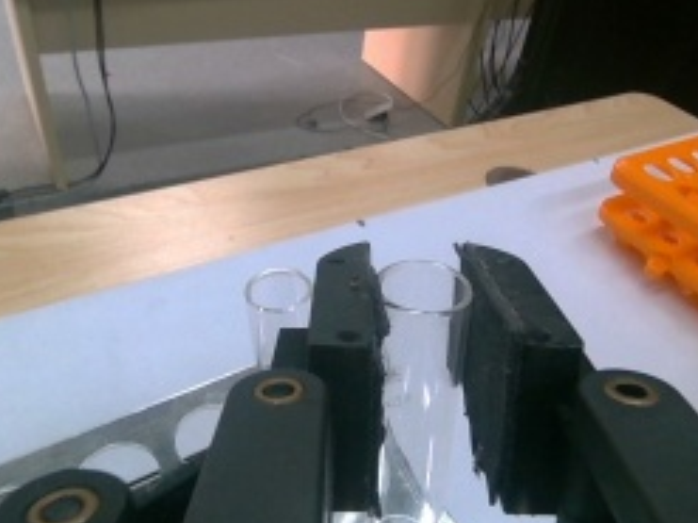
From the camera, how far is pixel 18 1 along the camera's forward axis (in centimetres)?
123.3

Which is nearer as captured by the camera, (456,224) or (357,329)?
(357,329)

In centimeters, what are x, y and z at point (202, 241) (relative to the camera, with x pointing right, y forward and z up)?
(-8.5, 35.6, 1.1)

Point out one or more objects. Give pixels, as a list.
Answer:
- clear test tube (419, 360)

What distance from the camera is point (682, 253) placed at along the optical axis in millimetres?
324

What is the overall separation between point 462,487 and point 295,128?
169.0cm

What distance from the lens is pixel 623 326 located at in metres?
0.31

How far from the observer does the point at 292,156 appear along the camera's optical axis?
170.4cm

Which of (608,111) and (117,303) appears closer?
(117,303)

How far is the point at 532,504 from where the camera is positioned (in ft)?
0.28

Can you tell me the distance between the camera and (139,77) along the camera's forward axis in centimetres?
200.0

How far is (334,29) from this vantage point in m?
1.58

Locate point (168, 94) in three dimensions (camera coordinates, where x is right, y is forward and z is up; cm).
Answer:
(-56.0, 192.7, 51.6)

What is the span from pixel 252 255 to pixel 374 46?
2.03m

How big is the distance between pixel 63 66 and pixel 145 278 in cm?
153.8

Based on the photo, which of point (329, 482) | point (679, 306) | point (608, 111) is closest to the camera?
point (329, 482)

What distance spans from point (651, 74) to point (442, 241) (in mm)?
1162

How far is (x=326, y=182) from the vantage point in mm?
420
